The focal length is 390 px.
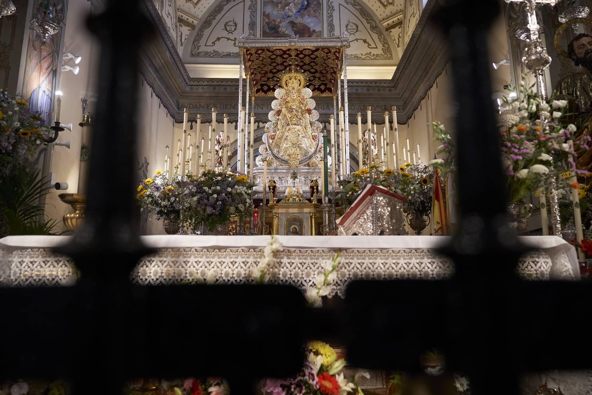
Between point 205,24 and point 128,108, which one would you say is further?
point 205,24

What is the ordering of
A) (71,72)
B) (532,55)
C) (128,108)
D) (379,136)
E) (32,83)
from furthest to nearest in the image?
1. (379,136)
2. (71,72)
3. (32,83)
4. (532,55)
5. (128,108)

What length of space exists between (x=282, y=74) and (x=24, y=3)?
4.56m

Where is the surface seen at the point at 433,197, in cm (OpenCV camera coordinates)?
(110, 0, 318)

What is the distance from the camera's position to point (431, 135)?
821 centimetres

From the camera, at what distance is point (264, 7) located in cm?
1076

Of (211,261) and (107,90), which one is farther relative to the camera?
(211,261)

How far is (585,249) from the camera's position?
2.58 meters

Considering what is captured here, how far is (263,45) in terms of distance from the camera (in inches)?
273

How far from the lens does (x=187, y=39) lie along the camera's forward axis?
10581mm

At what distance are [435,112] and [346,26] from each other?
437 centimetres

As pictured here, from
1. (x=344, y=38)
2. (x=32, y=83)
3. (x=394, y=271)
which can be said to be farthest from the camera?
(x=344, y=38)

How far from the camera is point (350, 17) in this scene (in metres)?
10.9

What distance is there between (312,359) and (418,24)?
810 centimetres

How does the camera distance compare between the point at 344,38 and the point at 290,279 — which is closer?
the point at 290,279

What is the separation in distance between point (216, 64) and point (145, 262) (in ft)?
31.8

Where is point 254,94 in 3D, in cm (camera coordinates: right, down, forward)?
(-87, -213, 816)

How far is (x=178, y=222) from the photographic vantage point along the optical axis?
3.37m

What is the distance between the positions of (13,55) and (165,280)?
4.11 metres

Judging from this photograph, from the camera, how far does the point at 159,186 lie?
349 centimetres

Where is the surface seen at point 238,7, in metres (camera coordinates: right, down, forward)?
(-1.59, -5.23, 10.81)

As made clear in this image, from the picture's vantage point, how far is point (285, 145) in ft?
25.7

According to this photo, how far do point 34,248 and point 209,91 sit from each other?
8.66 metres
